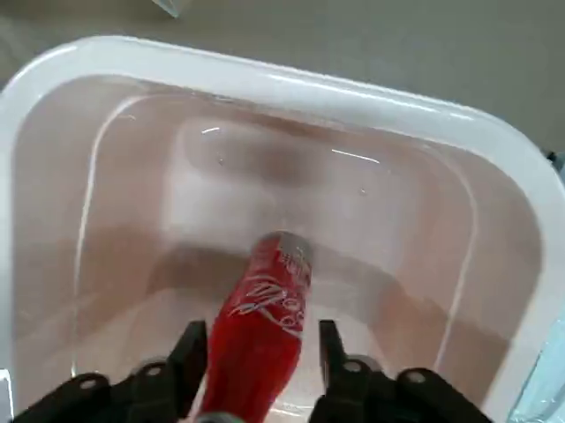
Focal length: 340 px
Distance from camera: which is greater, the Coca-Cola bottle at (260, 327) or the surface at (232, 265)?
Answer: That would be the surface at (232, 265).
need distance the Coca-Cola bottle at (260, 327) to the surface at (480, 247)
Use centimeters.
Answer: I get 11.2 centimeters.
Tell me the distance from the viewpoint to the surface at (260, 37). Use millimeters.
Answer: It's about 241 millimeters away.
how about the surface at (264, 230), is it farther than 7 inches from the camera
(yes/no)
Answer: Yes
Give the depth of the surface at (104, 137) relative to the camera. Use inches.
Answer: Maybe 7.3 inches.
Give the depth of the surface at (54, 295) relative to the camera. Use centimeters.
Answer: Roughly 18.3 centimeters.
